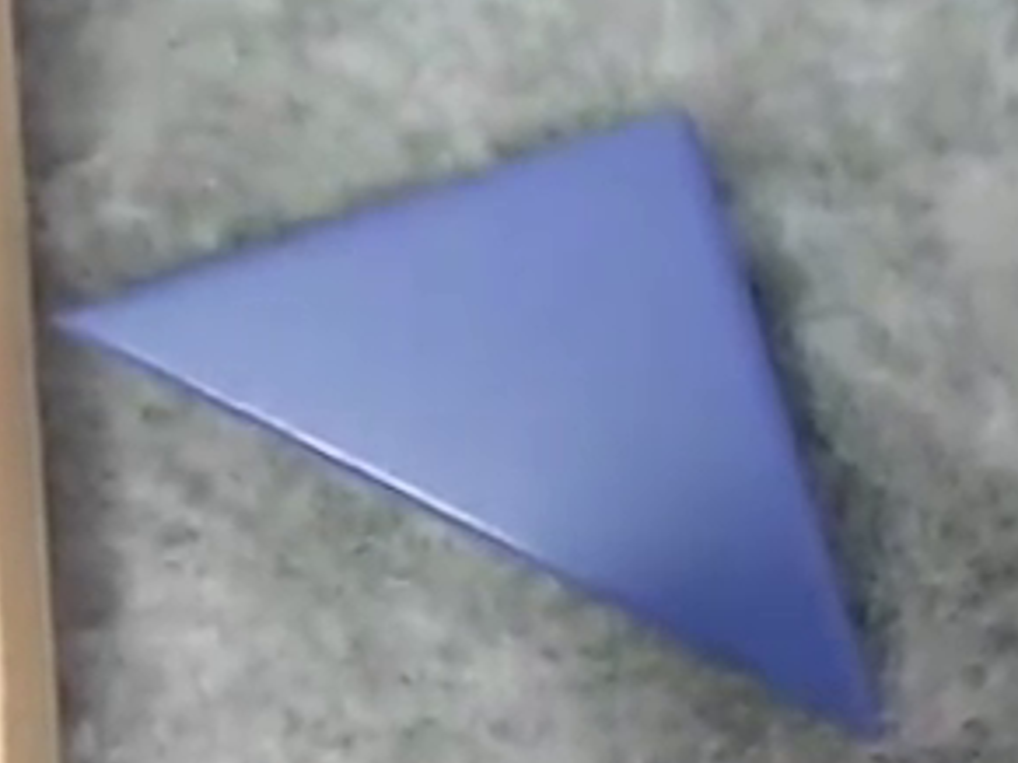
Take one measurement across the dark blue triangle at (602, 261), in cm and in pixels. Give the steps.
Physical size ~ 3.4 cm
Edges: (467, 527), (678, 115)
Size in the image = sqrt((678 - 467)**2 + (527 - 115)**2) = 463 px
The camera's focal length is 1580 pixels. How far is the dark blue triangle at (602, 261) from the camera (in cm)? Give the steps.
Distance = focal length * physical size / size in the image = 1580 * 3.4 / 463 = 11.6 cm
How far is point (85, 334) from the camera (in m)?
0.12
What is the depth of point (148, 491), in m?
0.13
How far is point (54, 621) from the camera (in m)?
0.13
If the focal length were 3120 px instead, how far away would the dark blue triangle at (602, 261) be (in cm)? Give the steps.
Distance = focal length * physical size / size in the image = 3120 * 3.4 / 463 = 22.9 cm
